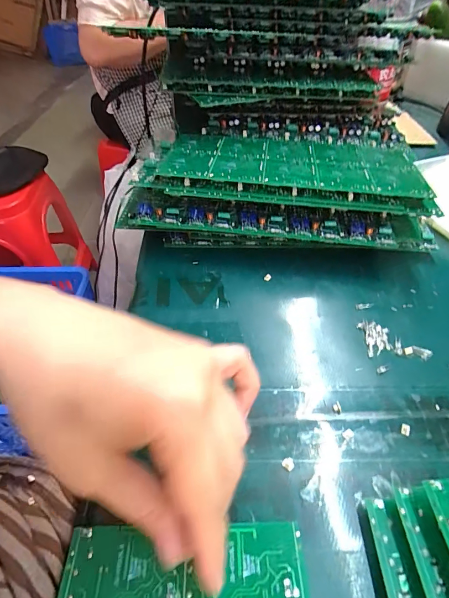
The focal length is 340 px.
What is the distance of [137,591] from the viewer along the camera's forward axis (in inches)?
5.80

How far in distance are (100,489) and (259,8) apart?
0.410 m

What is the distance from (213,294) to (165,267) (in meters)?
0.057

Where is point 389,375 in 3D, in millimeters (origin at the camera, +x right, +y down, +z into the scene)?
(111, 51, 227)

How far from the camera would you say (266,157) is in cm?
31.4

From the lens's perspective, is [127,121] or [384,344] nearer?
[384,344]

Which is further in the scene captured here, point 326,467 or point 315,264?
point 315,264

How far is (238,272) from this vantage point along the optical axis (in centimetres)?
29.8

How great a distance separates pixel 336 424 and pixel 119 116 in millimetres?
1065

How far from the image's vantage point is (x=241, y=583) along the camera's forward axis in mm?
149

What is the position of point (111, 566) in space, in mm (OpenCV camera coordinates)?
(-51, 121, 153)

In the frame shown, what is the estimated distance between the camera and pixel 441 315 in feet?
0.868

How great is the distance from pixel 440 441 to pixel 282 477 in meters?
0.096

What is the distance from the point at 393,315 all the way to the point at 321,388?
3.62 inches

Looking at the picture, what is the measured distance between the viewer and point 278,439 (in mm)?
199

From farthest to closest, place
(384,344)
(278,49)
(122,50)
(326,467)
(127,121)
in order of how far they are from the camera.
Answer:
(127,121)
(122,50)
(278,49)
(384,344)
(326,467)

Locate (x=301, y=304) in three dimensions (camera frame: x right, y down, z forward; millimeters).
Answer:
(61, 4, 272)

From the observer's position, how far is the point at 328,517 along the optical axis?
0.173 m

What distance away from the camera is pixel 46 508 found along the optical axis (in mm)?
274

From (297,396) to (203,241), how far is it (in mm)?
168

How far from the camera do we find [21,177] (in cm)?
92.7

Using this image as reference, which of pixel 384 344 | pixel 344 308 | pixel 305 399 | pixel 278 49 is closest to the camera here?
pixel 305 399

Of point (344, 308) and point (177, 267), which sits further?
point (177, 267)
